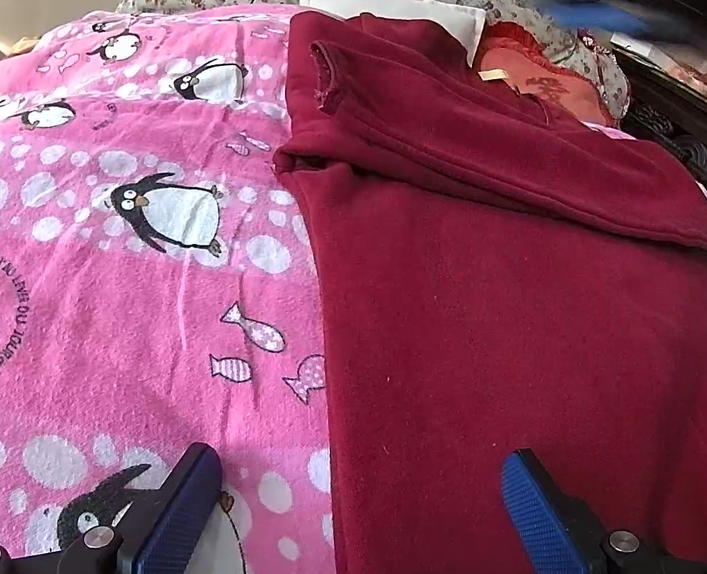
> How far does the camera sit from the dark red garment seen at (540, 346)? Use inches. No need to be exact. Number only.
6
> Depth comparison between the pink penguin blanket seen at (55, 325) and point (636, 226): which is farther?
point (636, 226)
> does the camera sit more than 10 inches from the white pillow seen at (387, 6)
Yep
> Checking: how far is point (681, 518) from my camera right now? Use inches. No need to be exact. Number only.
4
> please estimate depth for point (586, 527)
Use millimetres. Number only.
71
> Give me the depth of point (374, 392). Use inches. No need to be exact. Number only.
5
